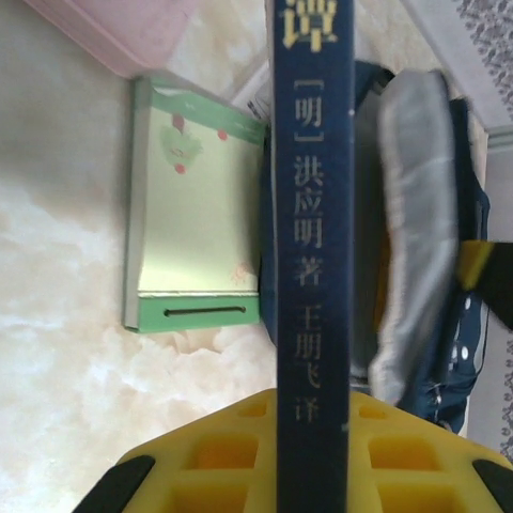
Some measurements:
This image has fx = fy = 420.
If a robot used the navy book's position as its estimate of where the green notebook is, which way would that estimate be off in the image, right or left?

Right.

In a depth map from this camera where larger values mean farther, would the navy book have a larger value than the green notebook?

No.

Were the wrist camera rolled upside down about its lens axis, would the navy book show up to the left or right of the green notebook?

Left.

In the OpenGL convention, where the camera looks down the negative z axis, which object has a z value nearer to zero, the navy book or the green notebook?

The navy book.

